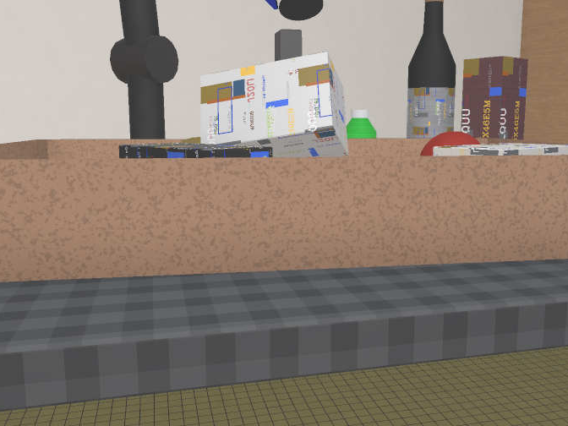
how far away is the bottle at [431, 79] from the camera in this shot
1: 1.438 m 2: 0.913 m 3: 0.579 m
2
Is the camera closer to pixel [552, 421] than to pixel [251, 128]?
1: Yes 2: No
2
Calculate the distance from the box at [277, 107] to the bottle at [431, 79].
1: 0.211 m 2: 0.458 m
2
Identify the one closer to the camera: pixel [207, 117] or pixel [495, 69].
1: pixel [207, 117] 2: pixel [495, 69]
1
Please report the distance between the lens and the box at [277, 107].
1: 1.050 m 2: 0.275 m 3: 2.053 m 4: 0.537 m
4
